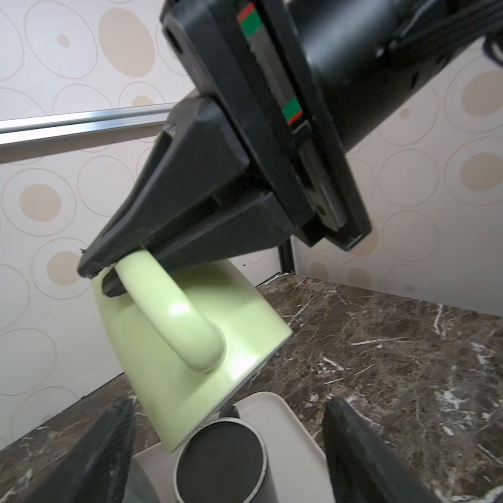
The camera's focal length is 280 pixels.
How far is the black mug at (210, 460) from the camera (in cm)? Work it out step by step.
Actual size ≈ 7.7 cm
Edge pixels: (177, 460), (267, 460)
Size in pixels = 267 - 177 = 90 px
Distance = focal length · actual size / size in pixels = 280 · 7.7 / 90 = 24.0 cm
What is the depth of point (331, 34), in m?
0.09
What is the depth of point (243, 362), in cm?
10.6
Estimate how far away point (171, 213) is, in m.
0.10
